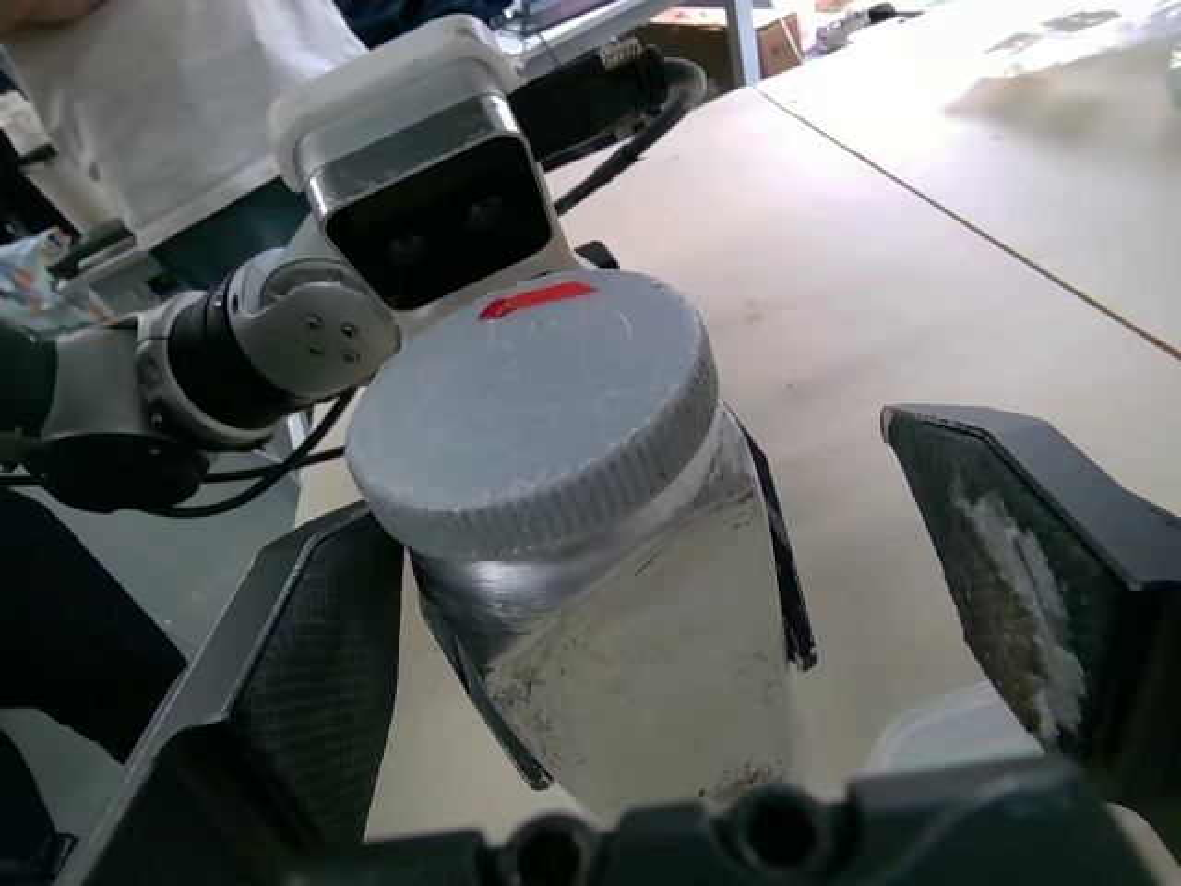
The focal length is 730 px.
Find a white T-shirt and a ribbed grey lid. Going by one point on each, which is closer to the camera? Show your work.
White T-shirt: at (154, 93), depth ~ 89.8 cm
Ribbed grey lid: at (539, 414), depth ~ 8.1 cm
Depths: 8.1 < 89.8
Closer: ribbed grey lid
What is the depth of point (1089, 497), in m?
0.064
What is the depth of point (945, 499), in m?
0.084
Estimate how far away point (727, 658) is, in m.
0.100
